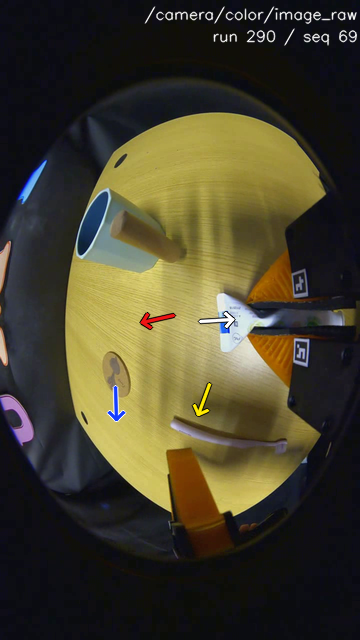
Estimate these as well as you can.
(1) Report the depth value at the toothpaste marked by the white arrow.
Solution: Close to 13.1 cm.
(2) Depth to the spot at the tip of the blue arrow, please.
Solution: The depth is 26.9 cm.
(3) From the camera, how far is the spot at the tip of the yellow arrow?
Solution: About 17.8 cm.
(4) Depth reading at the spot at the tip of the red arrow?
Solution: Close to 21.2 cm.
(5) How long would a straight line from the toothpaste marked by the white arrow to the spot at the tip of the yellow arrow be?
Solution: Around 13.2 cm, point to point.
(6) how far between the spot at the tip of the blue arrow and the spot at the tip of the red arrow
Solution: Somewhere around 24.2 cm.
